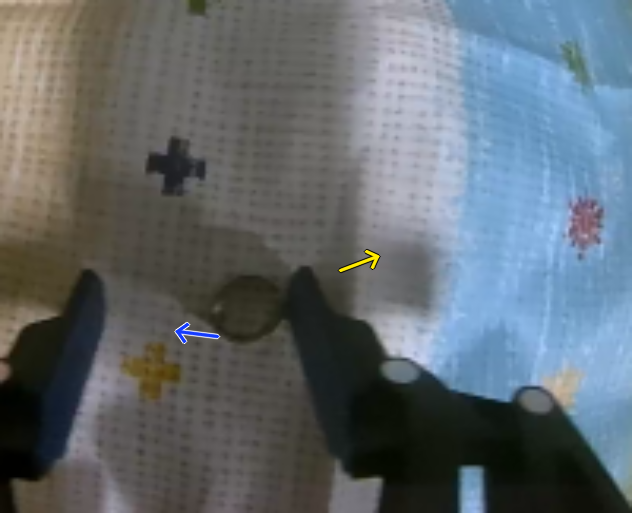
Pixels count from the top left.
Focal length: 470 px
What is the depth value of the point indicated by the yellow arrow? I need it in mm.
131
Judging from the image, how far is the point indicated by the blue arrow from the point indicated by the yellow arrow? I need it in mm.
57
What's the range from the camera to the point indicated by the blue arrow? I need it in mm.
120
